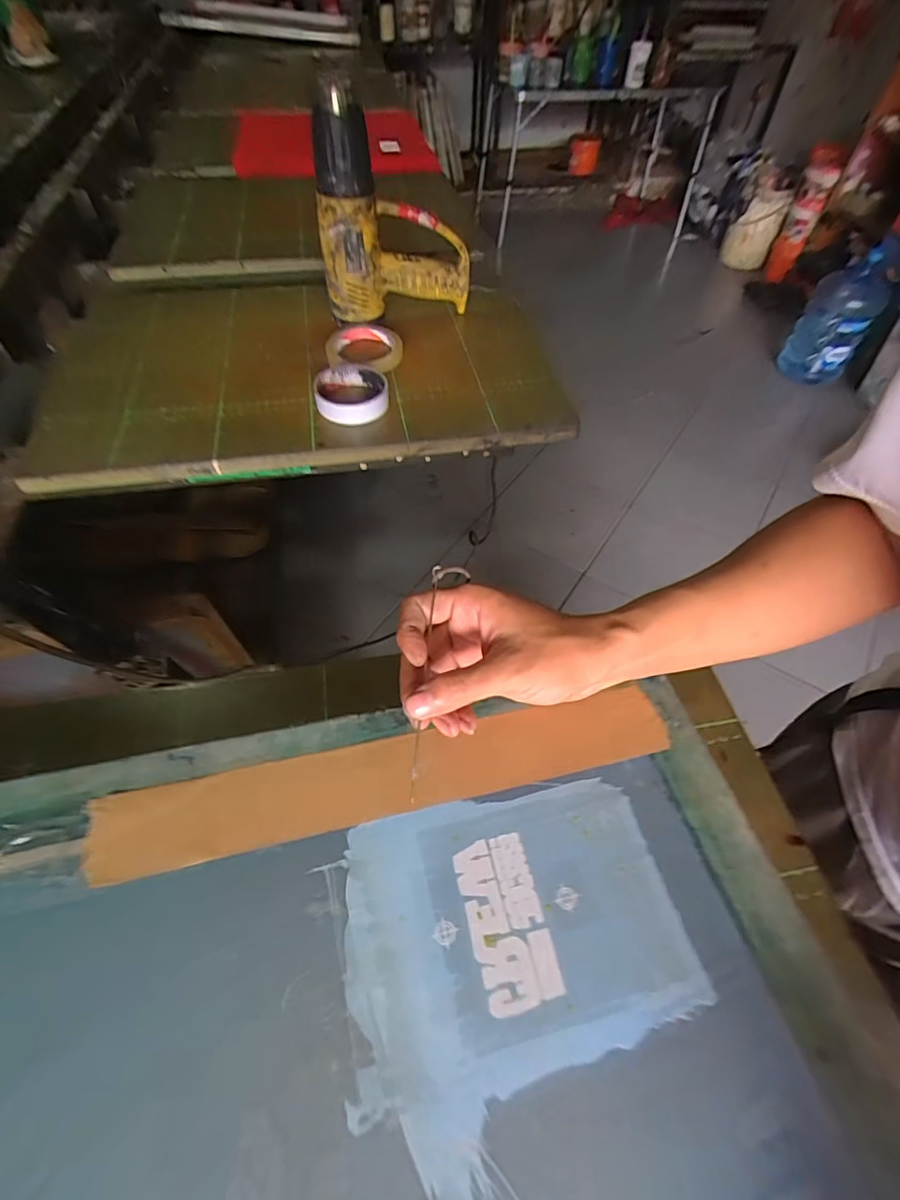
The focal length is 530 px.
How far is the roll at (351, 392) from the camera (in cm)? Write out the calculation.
Edges: (313, 395), (389, 395)
Actual span ≈ 8.7 cm
Apparent span = 389 − 313 = 76 px
Distance = focal length × actual span ÷ apparent span = 530 × 8.7 ÷ 76 = 60.7 cm
